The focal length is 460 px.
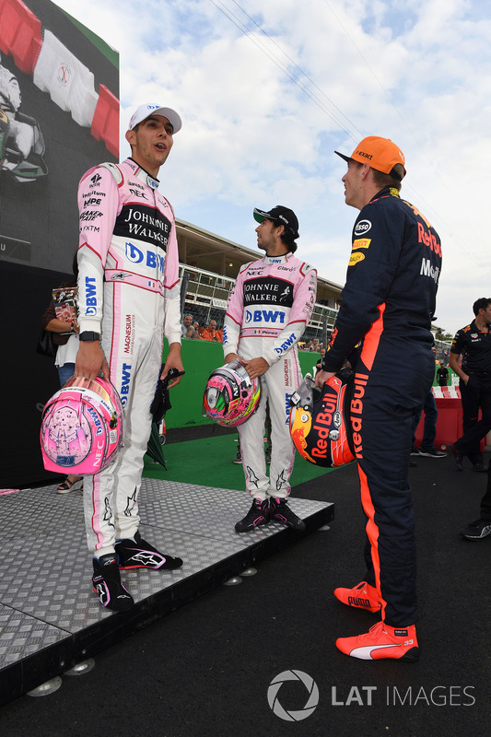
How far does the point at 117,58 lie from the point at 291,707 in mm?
9446

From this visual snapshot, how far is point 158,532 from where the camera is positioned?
99.7 inches

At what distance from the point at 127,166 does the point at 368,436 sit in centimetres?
164

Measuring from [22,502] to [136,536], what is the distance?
1.26 m

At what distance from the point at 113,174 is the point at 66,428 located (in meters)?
1.14

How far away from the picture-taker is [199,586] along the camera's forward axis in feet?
6.78

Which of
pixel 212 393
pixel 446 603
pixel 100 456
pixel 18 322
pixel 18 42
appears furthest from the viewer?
pixel 18 42

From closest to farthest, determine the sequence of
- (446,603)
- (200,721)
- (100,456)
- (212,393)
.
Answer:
(200,721) → (100,456) → (446,603) → (212,393)

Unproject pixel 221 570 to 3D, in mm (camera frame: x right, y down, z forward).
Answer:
(-114, 963, 2186)

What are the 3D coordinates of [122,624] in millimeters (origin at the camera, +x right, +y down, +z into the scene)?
(-462, 956, 1716)

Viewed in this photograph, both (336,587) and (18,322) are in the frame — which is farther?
(18,322)

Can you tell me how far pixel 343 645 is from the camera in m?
1.72

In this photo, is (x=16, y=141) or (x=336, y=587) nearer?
(x=336, y=587)

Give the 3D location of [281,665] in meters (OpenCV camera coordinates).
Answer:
(0.13, 1.05, 1.62)

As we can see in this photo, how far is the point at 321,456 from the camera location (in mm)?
1948

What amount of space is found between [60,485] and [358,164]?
2945 millimetres

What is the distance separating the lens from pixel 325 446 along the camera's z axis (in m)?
1.93

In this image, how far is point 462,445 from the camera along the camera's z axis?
530 cm

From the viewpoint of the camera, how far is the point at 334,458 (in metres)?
1.93

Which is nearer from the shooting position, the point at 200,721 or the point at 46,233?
the point at 200,721

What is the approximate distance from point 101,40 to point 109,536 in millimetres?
8798

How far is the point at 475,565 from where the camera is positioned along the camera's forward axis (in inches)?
101

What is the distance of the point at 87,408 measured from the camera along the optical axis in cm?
172
